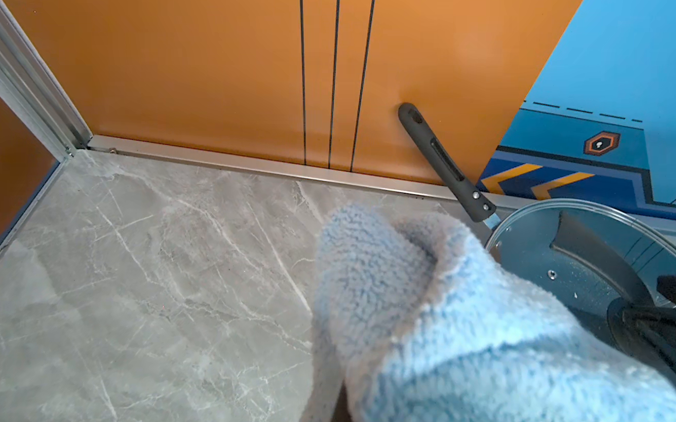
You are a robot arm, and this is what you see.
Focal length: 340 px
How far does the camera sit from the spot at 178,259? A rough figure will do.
45 cm
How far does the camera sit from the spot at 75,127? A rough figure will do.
53 cm
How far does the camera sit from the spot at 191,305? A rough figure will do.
42 cm
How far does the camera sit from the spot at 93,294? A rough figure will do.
42 cm
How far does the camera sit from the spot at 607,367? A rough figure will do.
7 cm
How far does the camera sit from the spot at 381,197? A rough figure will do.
50 cm
